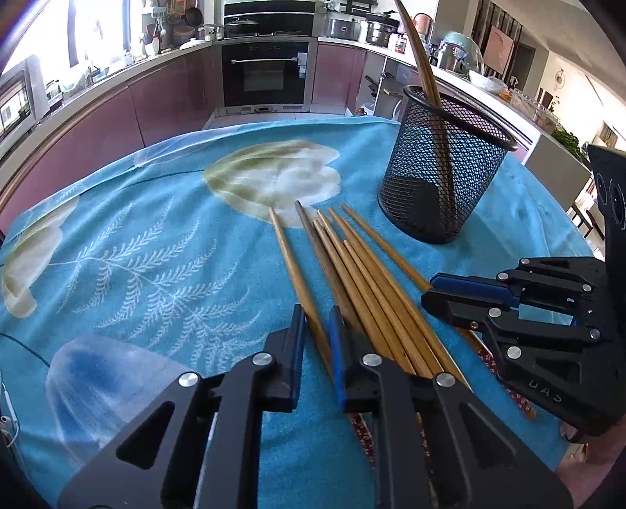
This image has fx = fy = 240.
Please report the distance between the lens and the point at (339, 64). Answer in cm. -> About 167.7 centimetres.
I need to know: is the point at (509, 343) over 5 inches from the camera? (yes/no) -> no
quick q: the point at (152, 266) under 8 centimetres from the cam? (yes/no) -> no
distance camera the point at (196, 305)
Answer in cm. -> 12.6 centimetres from the camera.
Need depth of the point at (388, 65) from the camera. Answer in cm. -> I'd estimate 117.3 centimetres.
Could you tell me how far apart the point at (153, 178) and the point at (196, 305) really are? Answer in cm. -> That's roughly 14.8 centimetres.
